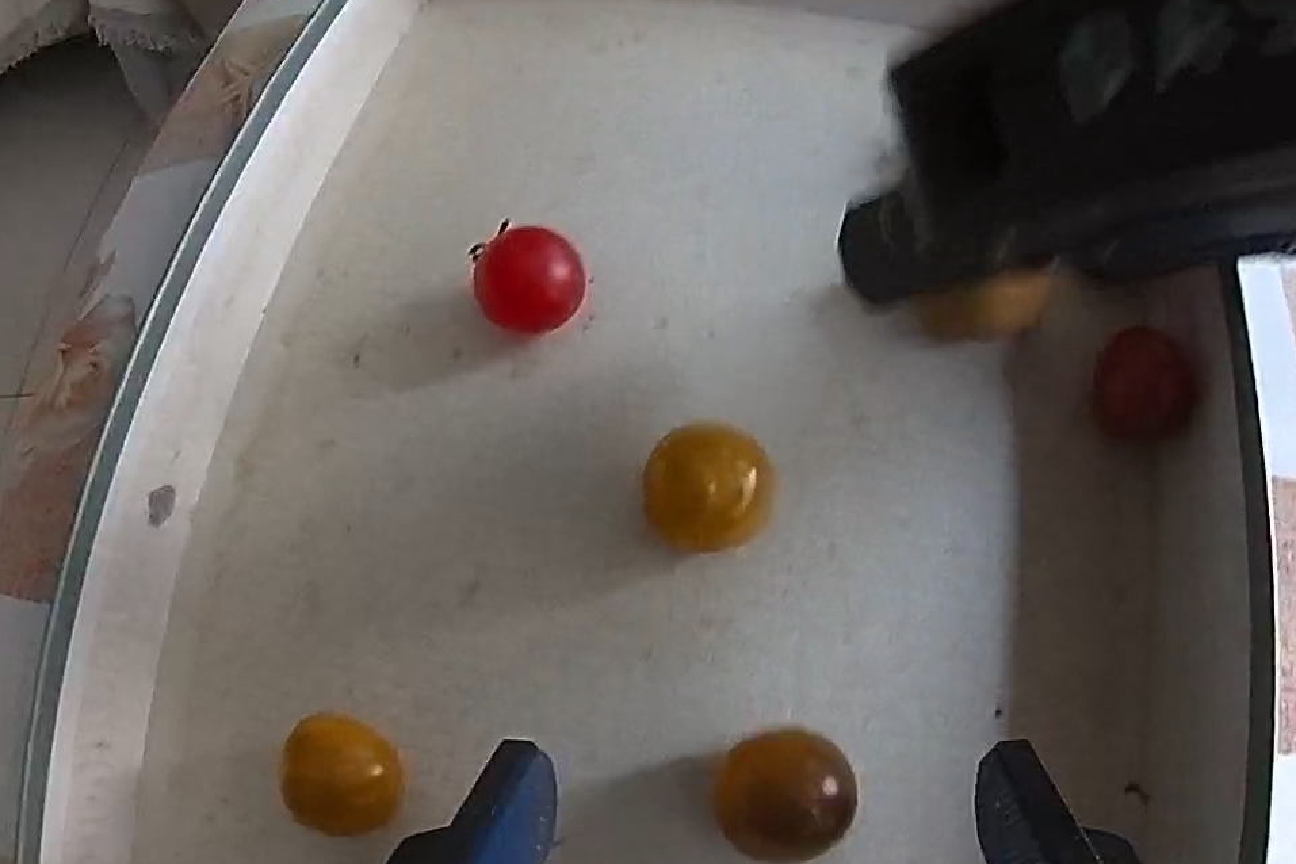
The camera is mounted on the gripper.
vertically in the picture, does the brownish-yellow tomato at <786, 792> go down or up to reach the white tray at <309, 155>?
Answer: Up
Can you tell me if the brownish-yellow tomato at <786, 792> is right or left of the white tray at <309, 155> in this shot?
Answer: Right
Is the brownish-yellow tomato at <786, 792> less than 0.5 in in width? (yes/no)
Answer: No
